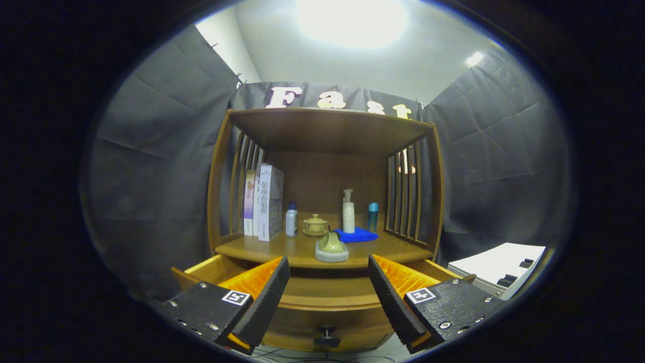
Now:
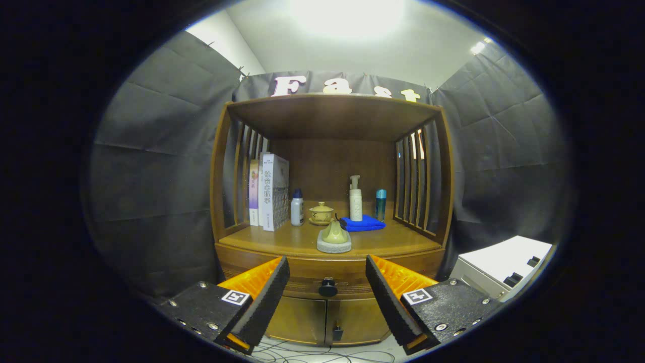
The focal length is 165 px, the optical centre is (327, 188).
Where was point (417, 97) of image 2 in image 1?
[408, 112]
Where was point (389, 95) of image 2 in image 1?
[381, 110]
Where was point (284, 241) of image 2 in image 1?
[279, 251]
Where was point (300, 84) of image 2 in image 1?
[296, 96]
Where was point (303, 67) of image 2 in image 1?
[300, 78]
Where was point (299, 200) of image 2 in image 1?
[294, 212]
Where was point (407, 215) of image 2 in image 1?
[398, 226]
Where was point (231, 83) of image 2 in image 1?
[228, 89]
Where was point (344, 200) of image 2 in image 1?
[337, 213]
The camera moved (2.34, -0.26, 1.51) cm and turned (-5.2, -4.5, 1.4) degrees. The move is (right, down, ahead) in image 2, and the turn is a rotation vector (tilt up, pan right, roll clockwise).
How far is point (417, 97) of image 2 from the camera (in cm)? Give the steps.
Match in image 1: (408, 112)
Lens distortion: too large to triangulate
Depth by eye: about 114.6 cm
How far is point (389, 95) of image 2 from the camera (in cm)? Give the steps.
Match in image 1: (381, 110)
Lens distortion: too large to triangulate
Depth by eye: about 114.9 cm
